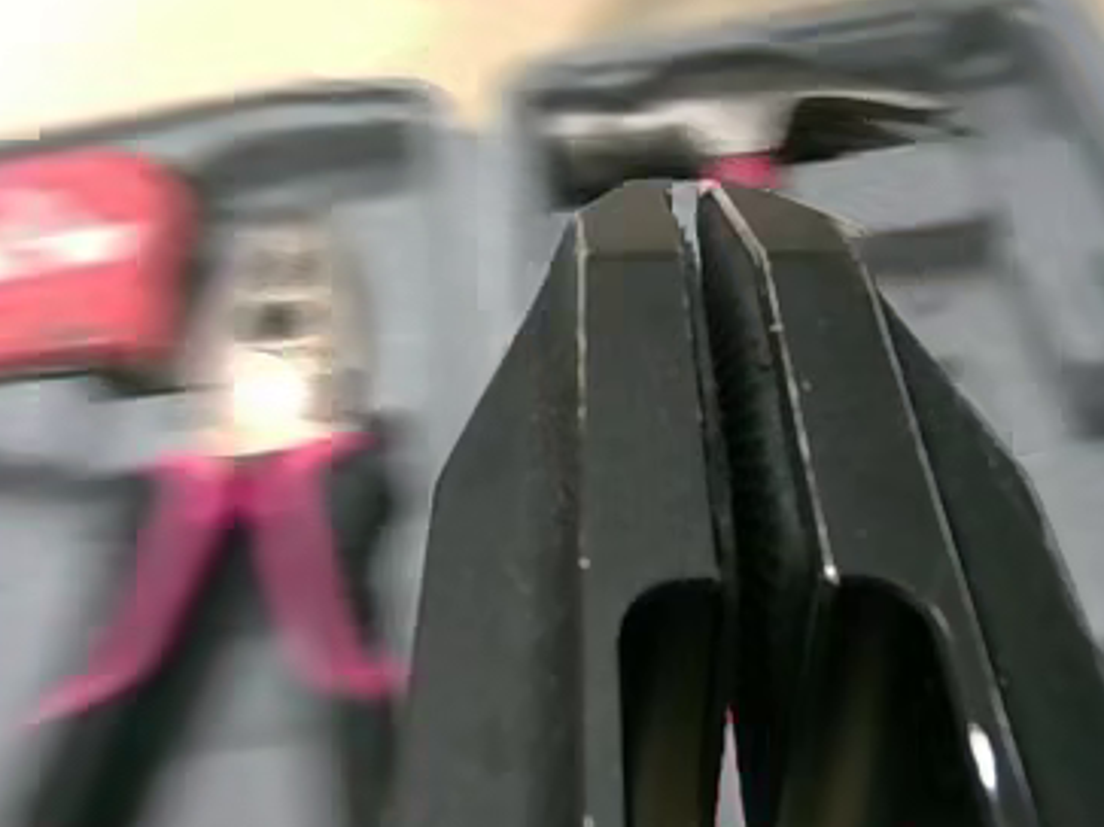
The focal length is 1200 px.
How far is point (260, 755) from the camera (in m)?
0.165
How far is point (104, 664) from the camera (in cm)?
17.0
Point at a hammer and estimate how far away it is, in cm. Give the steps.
Position in the image: (740, 120)
Edges: (546, 134), (940, 109)
Span in pixels = sqrt((940 - 546)^2 + (134 - 109)^2) = 395 px
Physical span ≈ 7.8 cm
Distance = focal length * physical span / span in pixels = 1200 * 7.8 / 395 = 23.7 cm
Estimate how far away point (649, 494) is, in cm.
5.9
